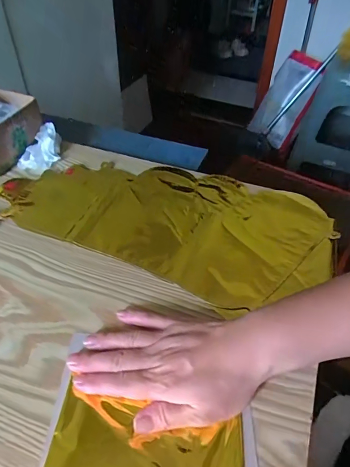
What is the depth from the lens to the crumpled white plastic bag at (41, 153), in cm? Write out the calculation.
Opposite edges: (53, 124), (21, 173)
True size across the line of sight ≈ 9.3 cm
Apparent size = sqrt((53 - 21)^2 + (173 - 124)^2) = 59 px
Focal length ≈ 350 px
Distance = focal length * true size / apparent size = 350 * 9.3 / 59 = 55.2 cm
